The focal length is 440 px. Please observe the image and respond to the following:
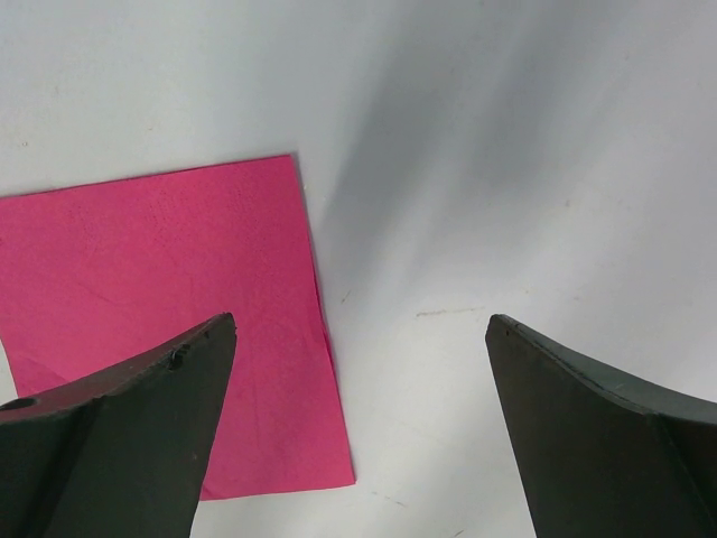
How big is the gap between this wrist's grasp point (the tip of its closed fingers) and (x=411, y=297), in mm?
75

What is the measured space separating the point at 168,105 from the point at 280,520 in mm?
263

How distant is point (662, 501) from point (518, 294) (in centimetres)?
15.3

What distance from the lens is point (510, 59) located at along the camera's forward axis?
177 mm

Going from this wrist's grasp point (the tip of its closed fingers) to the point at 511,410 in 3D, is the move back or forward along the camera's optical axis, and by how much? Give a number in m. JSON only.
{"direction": "back", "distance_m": 0.024}

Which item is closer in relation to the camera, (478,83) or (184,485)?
(184,485)

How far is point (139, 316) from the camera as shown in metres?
0.243

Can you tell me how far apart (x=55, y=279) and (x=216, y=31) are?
162 mm

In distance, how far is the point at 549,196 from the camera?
0.194 metres

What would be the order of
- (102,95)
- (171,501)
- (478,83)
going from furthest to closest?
(102,95) → (478,83) → (171,501)

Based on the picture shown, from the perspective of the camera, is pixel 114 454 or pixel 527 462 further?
pixel 527 462

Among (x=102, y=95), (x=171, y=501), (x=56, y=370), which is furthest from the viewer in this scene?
(x=56, y=370)

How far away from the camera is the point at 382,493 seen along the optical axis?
10.69 inches

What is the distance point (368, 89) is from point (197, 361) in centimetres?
13.3

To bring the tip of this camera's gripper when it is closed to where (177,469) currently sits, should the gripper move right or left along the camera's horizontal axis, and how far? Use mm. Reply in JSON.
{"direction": "left", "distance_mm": 43}

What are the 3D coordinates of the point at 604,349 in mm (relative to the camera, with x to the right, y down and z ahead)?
(121, 39, 218)

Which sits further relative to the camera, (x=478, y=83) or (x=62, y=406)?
(x=478, y=83)

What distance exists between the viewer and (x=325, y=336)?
0.764ft

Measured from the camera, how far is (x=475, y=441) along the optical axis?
24.8 cm

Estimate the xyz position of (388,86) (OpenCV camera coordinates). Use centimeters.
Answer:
(1.0, -7.9, 18.6)

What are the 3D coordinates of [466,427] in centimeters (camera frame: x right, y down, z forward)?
(5.8, 8.8, 24.6)

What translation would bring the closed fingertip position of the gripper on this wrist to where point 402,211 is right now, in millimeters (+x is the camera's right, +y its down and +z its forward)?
(19, -45, 55)

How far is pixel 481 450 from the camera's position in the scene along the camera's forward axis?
250 mm

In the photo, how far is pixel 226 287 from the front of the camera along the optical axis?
229 millimetres

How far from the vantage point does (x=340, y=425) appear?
254mm

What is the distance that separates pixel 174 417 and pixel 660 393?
0.103m

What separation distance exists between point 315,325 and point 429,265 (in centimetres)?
6.8
